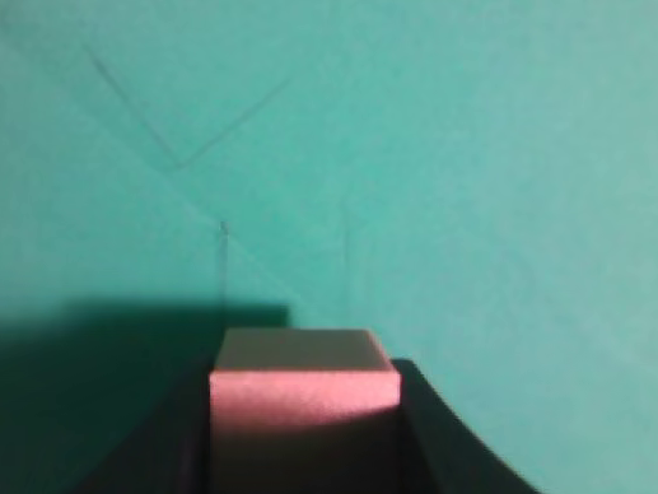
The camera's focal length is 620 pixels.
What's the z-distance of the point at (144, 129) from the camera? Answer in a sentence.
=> Along the camera's viewing axis, the point at (144, 129) is 13.8 cm out.
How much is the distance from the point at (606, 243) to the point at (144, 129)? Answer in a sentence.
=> The point at (606, 243) and the point at (144, 129) sit about 11.2 cm from each other.
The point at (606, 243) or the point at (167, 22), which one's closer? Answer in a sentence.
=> Of the point at (167, 22) and the point at (606, 243), the shallower in depth is the point at (167, 22).
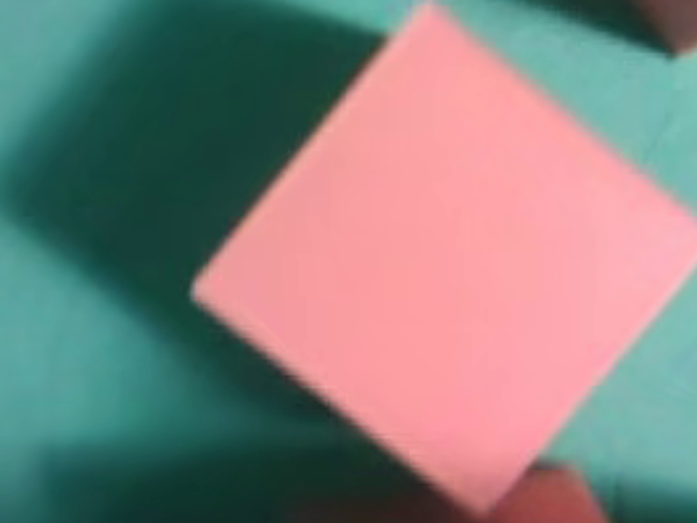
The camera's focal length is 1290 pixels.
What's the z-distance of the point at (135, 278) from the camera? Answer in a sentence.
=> Along the camera's viewing axis, the point at (135, 278) is 13.3 cm out.
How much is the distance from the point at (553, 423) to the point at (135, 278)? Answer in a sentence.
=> The point at (553, 423) and the point at (135, 278) sit about 5.0 cm from each other.
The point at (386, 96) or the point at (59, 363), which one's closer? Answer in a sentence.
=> Of the point at (59, 363) and the point at (386, 96), the shallower in depth is the point at (386, 96).
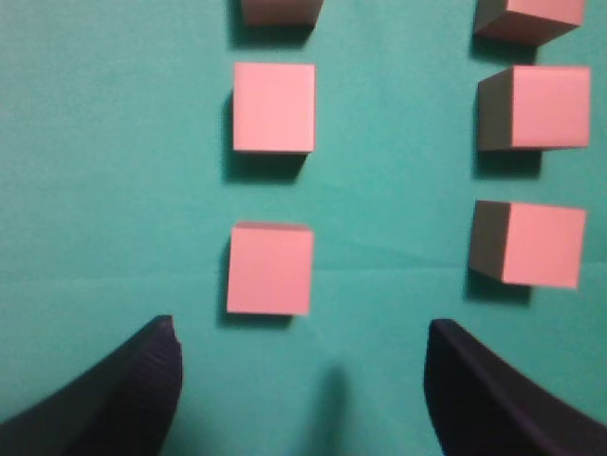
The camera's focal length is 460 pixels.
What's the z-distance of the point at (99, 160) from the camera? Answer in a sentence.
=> Along the camera's viewing axis, the point at (99, 160) is 18.8 cm out.
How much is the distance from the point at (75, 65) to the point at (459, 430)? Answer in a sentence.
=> The point at (75, 65) and the point at (459, 430) sit about 18.4 cm from each other.
